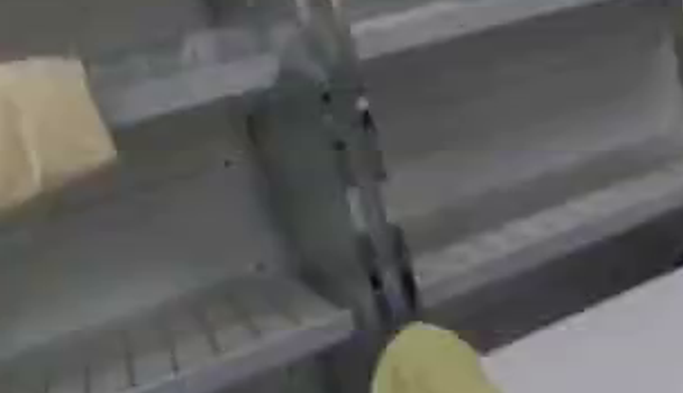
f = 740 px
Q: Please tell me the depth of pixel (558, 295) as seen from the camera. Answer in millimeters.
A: About 1527 mm.
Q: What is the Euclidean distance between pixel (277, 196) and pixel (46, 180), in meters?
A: About 0.44 m.
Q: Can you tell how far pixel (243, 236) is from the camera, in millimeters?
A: About 1354 mm.
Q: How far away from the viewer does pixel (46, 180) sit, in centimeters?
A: About 91 cm.
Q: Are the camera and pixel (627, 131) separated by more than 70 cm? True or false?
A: True.
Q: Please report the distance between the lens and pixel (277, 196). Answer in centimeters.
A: About 128 cm.
